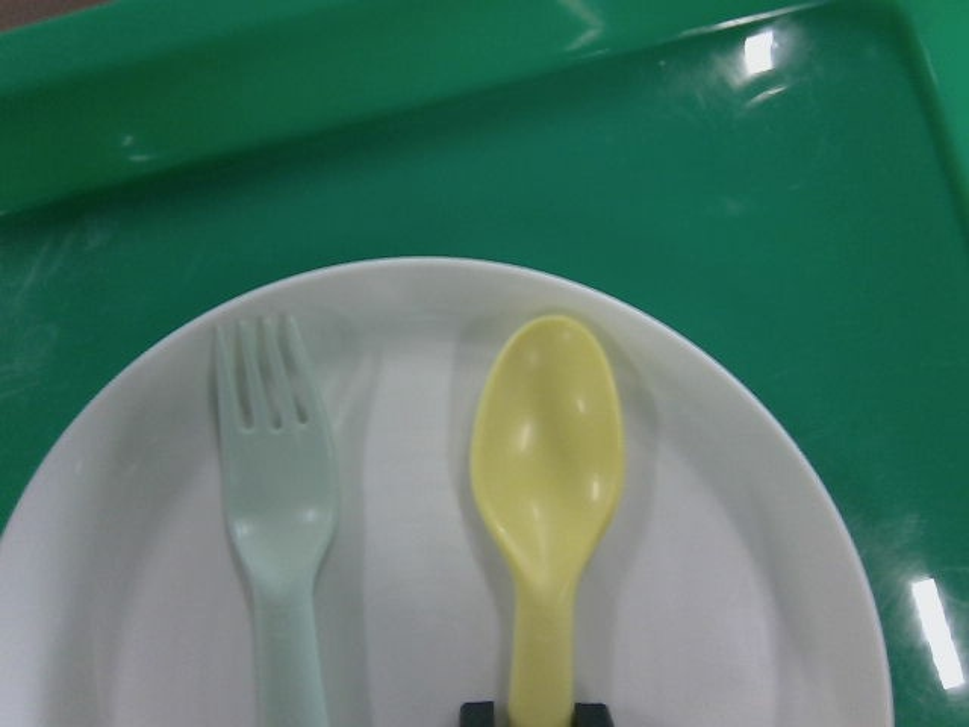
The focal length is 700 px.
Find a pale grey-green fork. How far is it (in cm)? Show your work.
Pixel: (277, 485)
Opposite edges: (228, 527), (336, 517)
Apparent size = √((336 - 228)² + (527 - 517)²) = 108 px
Actual size ≈ 2.4 cm
Depth = focal length × actual size / apparent size = 700 × 2.4 / 108 = 15.6 cm
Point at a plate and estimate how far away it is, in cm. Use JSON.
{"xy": [424, 592], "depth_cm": 15.5}
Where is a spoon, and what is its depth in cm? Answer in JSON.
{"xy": [548, 453], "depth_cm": 15.1}
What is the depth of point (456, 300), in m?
0.152
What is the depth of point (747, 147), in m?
0.171
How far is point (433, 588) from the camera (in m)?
0.155
